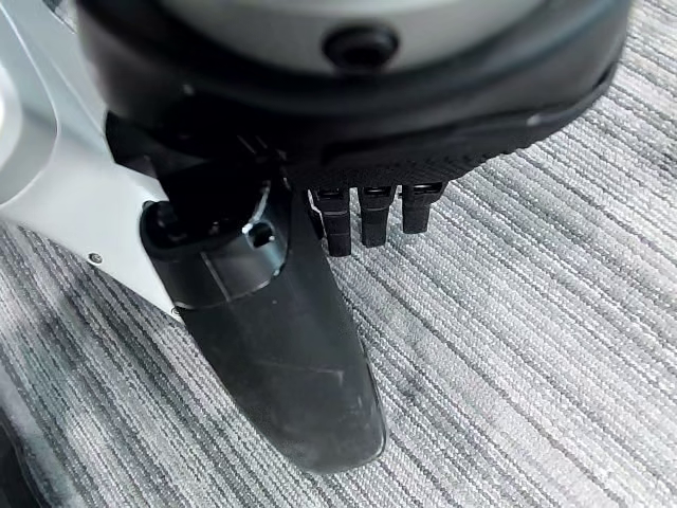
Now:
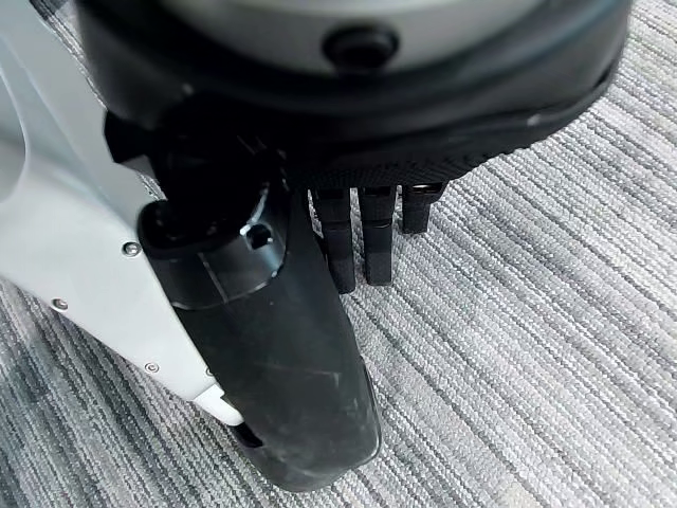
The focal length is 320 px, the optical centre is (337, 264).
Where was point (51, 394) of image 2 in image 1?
[89, 361]
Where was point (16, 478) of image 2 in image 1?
[65, 437]
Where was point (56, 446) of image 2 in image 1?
[98, 405]
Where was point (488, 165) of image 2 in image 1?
hidden
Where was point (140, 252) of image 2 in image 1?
hidden
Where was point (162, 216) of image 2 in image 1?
on the gripper
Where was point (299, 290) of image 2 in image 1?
on the gripper
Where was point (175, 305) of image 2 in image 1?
on the gripper
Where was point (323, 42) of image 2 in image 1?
on the gripper
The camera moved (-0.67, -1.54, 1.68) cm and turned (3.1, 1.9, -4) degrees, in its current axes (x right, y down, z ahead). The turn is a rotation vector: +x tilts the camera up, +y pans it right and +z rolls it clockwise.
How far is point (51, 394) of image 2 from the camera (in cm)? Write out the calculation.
Same point in image 1: (89, 361)
Lens distortion: small
Corrected for the turn = (89, 361) rotated by (-3.1, -1.9, 4) degrees = (60, 364)
Parallax in y = 364 - 394 = -30 px
Pixels from centre = 364 - 264 = 100 px
Depth = (focal length * move down - pixels from centre * move ahead) / parallax = (320 * (-1.54) - 100 * 1.68) / (-30) = (-492.8 - 168) / (-30) = -660.8 / (-30) = 22.0 cm
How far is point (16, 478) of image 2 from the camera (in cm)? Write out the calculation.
Same point in image 1: (65, 437)
Lens distortion: too large to triangulate
Depth by eye: about 19.8 cm
